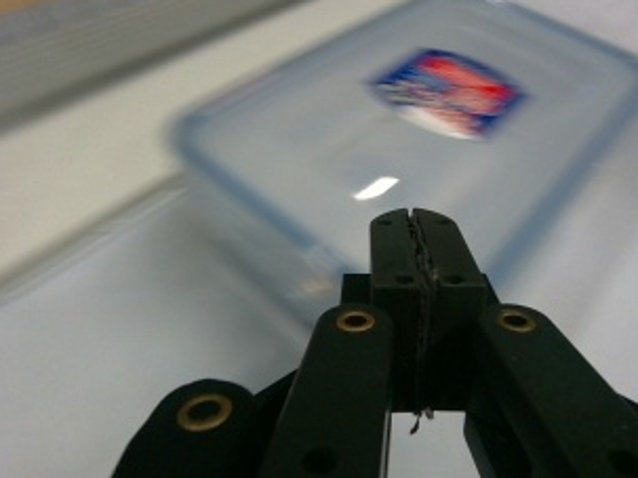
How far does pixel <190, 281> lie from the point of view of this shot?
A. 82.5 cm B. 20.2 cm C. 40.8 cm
B
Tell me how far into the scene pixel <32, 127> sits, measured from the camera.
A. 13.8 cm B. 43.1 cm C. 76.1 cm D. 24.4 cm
D
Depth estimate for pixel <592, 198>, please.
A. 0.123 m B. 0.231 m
B
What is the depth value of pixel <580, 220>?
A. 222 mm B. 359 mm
A
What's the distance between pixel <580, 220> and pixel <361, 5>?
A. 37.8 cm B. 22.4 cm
B
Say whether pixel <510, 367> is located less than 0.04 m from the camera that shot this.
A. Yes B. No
B
